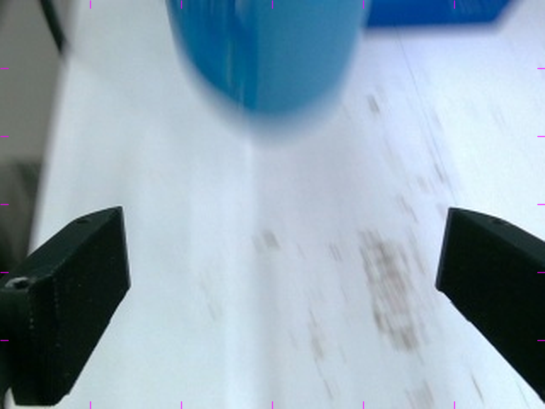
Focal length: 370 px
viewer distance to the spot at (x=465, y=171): 289 millimeters
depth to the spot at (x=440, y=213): 273 millimeters
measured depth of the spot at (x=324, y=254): 255 millimeters
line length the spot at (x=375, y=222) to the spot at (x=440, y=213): 48 millimeters
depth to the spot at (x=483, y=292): 87 millimeters
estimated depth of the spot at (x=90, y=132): 285 millimeters
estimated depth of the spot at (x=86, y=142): 281 millimeters
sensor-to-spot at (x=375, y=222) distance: 267 millimeters
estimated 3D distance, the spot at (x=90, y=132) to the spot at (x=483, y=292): 286 millimeters
